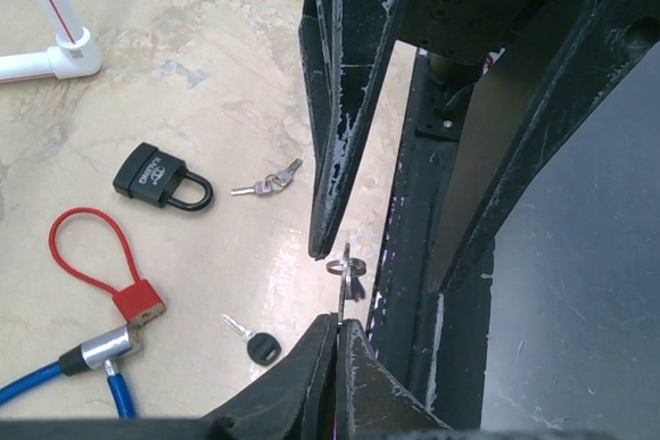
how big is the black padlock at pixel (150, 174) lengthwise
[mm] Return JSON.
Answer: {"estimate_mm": 88}
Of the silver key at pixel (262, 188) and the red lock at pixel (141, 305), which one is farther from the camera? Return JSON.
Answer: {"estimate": "silver key"}
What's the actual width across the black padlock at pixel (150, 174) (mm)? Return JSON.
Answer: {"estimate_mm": 52}
